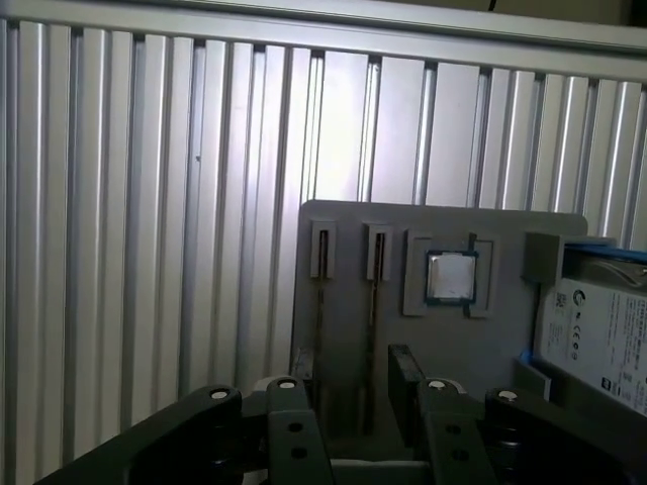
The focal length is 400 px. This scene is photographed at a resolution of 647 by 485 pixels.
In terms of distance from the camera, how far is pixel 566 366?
0.815 ft

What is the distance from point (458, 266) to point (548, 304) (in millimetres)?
67

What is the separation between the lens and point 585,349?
0.233 meters

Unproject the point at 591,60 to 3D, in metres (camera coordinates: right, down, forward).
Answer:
(0.190, -0.133, 0.280)

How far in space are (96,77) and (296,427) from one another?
0.274 metres

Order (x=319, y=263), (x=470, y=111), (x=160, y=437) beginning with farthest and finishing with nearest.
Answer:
(x=470, y=111)
(x=319, y=263)
(x=160, y=437)

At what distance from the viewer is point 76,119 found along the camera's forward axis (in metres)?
0.267

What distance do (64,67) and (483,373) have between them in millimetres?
358

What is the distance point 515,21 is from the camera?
0.893 feet

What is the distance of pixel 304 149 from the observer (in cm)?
27.5

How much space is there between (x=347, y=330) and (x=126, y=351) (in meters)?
0.157

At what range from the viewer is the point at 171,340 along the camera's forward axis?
282mm

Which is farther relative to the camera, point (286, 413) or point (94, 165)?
point (94, 165)

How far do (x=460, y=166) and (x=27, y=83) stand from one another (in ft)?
0.976

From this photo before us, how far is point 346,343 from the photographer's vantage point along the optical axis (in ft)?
0.915

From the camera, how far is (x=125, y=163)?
0.885 feet

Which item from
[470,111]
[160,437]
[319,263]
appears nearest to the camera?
[160,437]

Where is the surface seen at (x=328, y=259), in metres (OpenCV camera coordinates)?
(0.002, 0.008, 0.256)

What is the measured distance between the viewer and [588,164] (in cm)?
28.7

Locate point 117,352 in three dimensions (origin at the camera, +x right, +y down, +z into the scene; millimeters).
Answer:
(-146, 74, 281)

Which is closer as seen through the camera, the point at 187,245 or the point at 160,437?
the point at 160,437

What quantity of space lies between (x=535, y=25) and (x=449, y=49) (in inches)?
2.43

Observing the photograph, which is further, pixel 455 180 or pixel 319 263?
pixel 455 180
